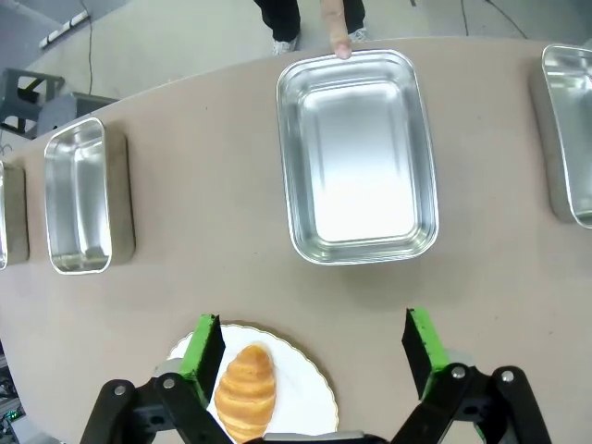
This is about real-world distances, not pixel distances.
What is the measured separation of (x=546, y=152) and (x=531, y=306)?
165mm

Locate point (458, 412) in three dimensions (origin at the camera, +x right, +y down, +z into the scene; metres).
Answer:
(0.050, 0.057, 0.084)

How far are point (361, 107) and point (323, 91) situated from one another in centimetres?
4.3

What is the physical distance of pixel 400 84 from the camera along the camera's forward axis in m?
0.30

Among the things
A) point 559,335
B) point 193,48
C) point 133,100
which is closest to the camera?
point 559,335

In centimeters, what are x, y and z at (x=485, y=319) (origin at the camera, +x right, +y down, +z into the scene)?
(19.8, 9.5, 30.4)

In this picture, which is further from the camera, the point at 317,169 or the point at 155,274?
the point at 155,274

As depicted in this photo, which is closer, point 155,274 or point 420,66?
point 420,66

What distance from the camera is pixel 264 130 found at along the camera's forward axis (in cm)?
34.5

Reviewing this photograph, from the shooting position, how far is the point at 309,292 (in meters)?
0.34

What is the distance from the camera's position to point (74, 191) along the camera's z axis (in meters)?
0.40

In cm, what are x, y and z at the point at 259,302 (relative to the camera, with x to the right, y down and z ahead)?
(-4.0, 7.9, 35.6)

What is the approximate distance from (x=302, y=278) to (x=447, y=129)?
214 mm

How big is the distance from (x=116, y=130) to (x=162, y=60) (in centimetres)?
130.0

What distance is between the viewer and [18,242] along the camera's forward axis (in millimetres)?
422

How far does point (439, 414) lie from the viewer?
0.07m

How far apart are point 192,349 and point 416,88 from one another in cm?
26.2

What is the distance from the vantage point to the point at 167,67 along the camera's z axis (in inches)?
54.00

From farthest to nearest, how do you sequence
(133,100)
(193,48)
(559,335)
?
(193,48)
(133,100)
(559,335)

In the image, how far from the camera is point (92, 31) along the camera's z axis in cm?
148.9

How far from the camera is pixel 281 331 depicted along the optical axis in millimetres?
352

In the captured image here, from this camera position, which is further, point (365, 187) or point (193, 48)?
point (193, 48)

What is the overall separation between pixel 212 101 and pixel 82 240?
0.27m
